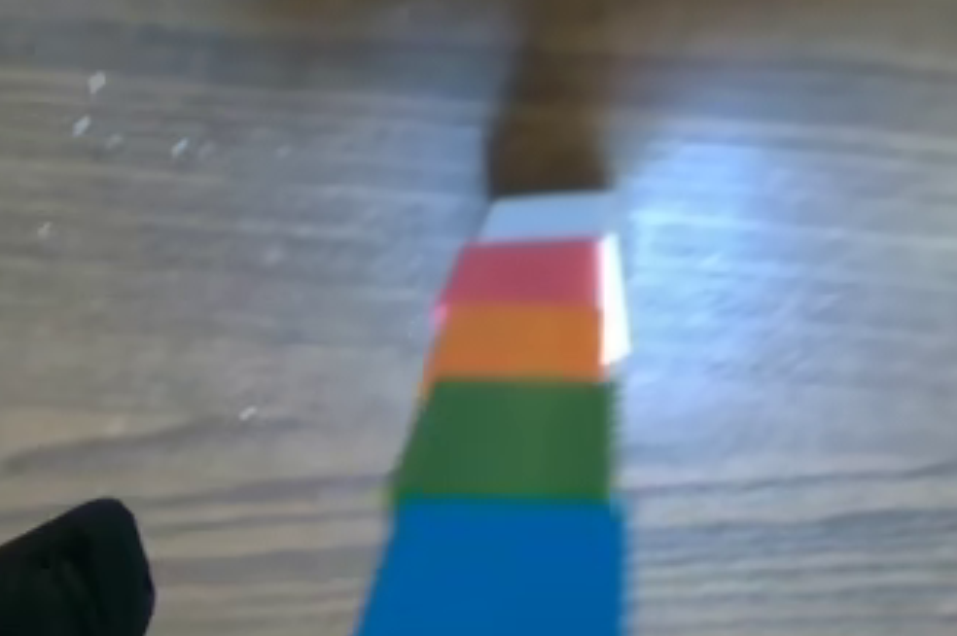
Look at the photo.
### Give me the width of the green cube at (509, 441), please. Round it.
0.03 metres

